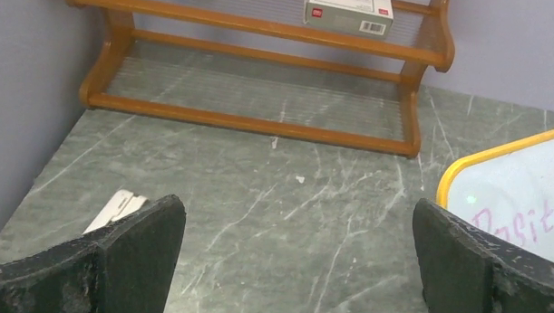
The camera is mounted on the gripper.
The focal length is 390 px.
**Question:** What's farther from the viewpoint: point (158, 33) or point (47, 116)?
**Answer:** Point (158, 33)

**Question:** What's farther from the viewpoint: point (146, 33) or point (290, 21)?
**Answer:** Point (146, 33)

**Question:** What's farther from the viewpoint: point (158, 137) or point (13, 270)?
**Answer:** Point (158, 137)

